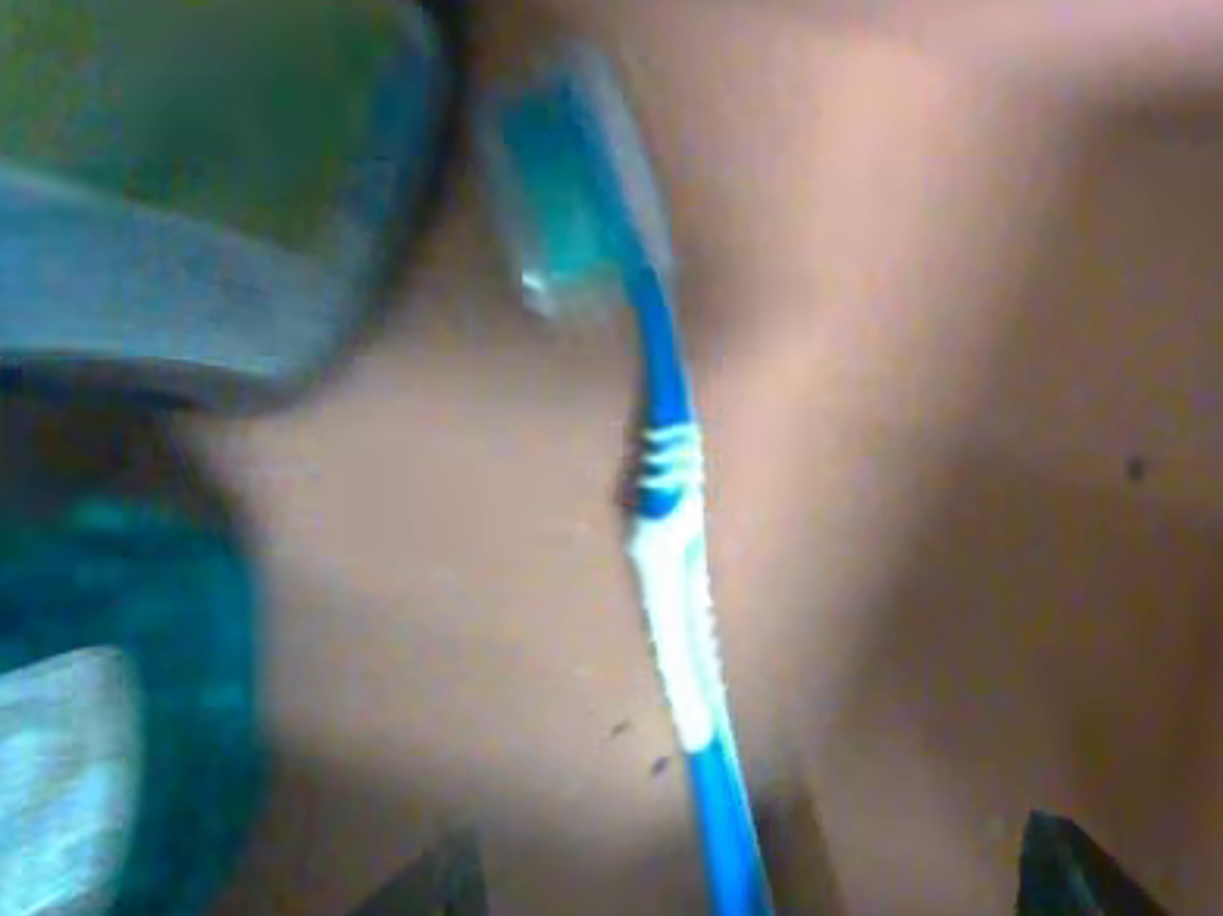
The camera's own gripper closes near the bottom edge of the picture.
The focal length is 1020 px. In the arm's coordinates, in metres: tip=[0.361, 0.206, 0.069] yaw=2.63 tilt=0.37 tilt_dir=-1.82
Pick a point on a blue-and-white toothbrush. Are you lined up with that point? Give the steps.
Blue-and-white toothbrush: pixel (567, 157)
Where the gripper would land: (760, 689)
Gap right in the picture: about -0.030 m
Gap up in the picture: about 0.085 m
Picture right, in the arm's axes = (cos(yaw), sin(yaw)) = (cos(2.63), sin(2.63)) = (-0.872, 0.490)
Picture up, in the arm's axes = (-sin(yaw), cos(yaw)) = (-0.490, -0.872)
Move = gap right * picture right + gap up * picture up = -0.030 * (-0.872, 0.490) + 0.085 * (-0.490, -0.872) = (-0.015, -0.089) m
Target = tip + move = (0.361, 0.206) + (-0.015, -0.089) = (0.346, 0.117) m
Length of the move = sqrt((-0.015)^2 + (-0.089)^2) = 0.090 m
Lined up (within 0.02 m)? 0.090 >= 0.02, so no
